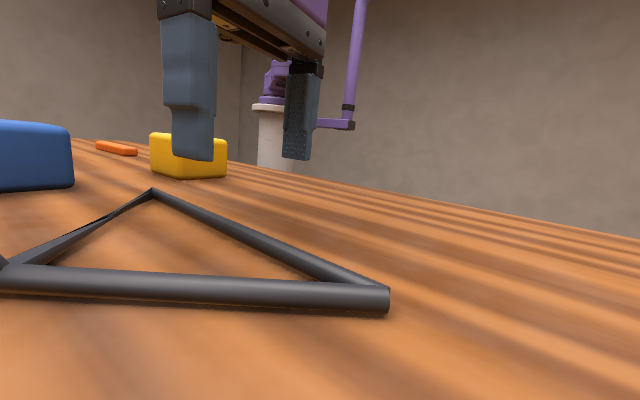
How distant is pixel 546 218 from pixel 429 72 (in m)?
2.903

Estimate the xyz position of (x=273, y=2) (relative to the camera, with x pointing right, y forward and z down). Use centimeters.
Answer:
(-2.8, 15.2, -11.9)

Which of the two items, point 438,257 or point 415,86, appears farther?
point 415,86

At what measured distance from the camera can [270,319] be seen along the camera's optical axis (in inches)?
3.99

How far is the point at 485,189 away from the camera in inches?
160.23

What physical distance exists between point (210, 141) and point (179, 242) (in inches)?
2.65

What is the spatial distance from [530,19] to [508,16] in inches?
11.02

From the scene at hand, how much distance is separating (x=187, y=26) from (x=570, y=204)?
498.6 cm

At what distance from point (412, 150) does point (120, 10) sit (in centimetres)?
549.1

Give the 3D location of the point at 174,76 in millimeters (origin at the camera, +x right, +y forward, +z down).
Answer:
(-80, 138, -68)

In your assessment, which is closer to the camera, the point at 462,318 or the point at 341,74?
the point at 462,318

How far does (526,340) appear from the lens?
0.105m

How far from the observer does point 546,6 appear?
3.424 meters

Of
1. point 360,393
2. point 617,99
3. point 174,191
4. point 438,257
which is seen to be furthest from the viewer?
point 617,99

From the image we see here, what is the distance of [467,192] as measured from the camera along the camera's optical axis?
420.8 centimetres

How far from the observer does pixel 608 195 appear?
11.013ft

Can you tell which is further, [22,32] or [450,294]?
[22,32]

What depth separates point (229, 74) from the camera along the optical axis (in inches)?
241.39

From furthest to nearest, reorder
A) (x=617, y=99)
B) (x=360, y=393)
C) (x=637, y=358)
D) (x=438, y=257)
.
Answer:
(x=617, y=99)
(x=438, y=257)
(x=637, y=358)
(x=360, y=393)

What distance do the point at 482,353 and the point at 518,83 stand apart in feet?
16.081

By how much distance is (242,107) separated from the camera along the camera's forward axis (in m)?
6.653

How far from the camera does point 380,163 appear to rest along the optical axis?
4.915m

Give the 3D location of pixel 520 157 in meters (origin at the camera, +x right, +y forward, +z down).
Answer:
(3.010, 3.784, -0.638)
